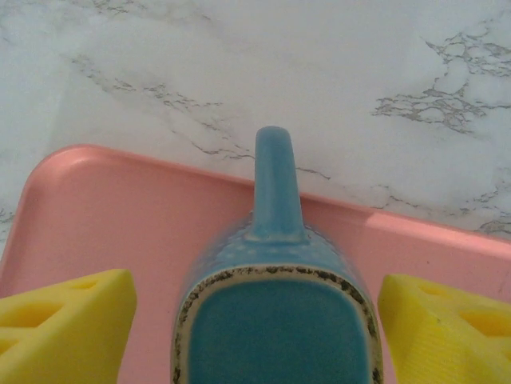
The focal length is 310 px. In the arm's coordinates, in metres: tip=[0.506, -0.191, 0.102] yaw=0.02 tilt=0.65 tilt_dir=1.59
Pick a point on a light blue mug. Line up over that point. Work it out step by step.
Light blue mug: at (277, 310)
Spot straight below the gripper: (257, 288)
Error right in the image ≈ 0.005 m
Error up in the image ≈ -0.001 m
Image right, in the arm's axes = (cos(yaw), sin(yaw)) = (cos(0.02), sin(0.02)) = (1.000, 0.020)
Image up, in the arm's axes = (-sin(yaw), cos(yaw)) = (-0.020, 1.000)
Move = error right × image right + error up × image up = 0.005 × (1.000, 0.020) + (-0.001) × (-0.020, 1.000) = (0.005, -0.001) m
Target = tip + move = (0.506, -0.191) + (0.005, -0.001) = (0.511, -0.192) m
Distance to move = √(0.005² + (-0.001)²) = 0.005 m
Lined up to begin with (within 0.02 m)? 0.005 < 0.02, so yes
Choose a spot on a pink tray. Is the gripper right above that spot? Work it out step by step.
Pink tray: at (100, 208)
Spot straight below the gripper: (257, 288)
Error right in the image ≈ -0.093 m
Error up in the image ≈ 0.029 m
Image right, in the arm's axes = (cos(yaw), sin(yaw)) = (cos(0.02), sin(0.02)) = (1.000, 0.020)
Image up, in the arm's axes = (-sin(yaw), cos(yaw)) = (-0.020, 1.000)
Move = error right × image right + error up × image up = -0.093 × (1.000, 0.020) + 0.029 × (-0.020, 1.000) = (-0.094, 0.027) m
Target = tip + move = (0.506, -0.191) + (-0.094, 0.027) = (0.412, -0.164) m
Distance to move = √((-0.094)² + 0.027²) = 0.098 m
Lined up (within 0.02 m)? 0.098 ≥ 0.02, so no
